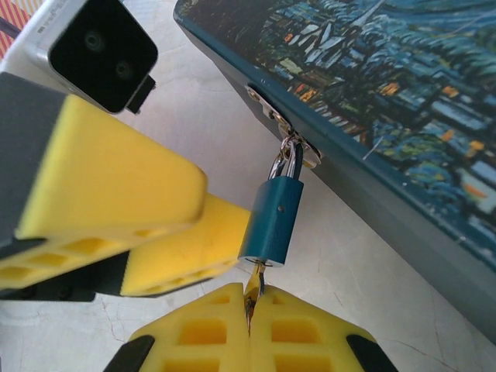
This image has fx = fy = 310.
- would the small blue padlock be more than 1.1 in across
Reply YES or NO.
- NO
